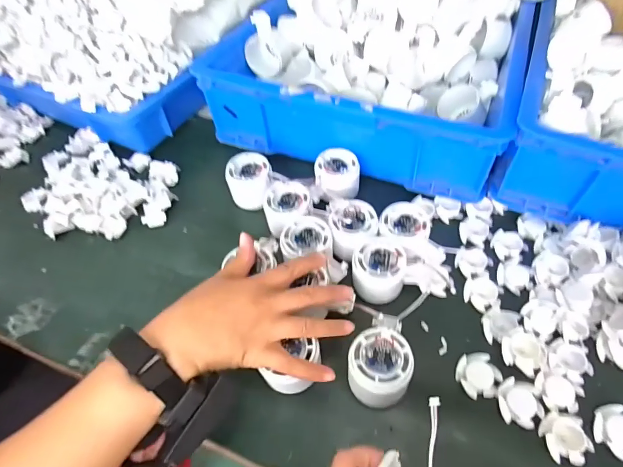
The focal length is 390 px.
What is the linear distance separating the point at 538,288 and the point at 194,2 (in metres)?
0.566

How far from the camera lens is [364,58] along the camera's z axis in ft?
1.942

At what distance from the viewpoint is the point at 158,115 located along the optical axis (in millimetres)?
585

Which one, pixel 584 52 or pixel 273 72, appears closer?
pixel 584 52

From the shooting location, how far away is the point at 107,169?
58.7 centimetres

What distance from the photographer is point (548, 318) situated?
39.4cm

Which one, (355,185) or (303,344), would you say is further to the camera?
(355,185)

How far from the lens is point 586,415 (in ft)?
1.120

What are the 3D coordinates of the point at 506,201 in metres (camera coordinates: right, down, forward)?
(0.246, -0.041, 0.471)

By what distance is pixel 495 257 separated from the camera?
1.469ft

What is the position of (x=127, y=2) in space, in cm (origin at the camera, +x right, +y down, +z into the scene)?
(-24.1, -30.6, 53.9)

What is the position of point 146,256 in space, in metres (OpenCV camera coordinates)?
(-0.205, 0.029, 0.509)

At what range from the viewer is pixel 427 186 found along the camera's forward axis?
0.512 m

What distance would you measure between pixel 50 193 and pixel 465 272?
0.556 metres

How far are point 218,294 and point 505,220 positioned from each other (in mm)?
365

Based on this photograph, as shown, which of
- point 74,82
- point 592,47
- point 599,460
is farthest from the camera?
point 74,82

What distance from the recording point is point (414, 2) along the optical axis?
61.0 cm

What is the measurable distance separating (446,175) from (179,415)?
1.290 feet

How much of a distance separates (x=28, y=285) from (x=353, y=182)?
0.403m

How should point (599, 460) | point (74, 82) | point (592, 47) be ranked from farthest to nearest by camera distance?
point (74, 82), point (592, 47), point (599, 460)

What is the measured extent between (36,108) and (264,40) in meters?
0.401

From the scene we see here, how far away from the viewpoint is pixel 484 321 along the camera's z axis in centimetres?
40.5

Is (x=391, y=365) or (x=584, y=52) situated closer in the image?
(x=391, y=365)
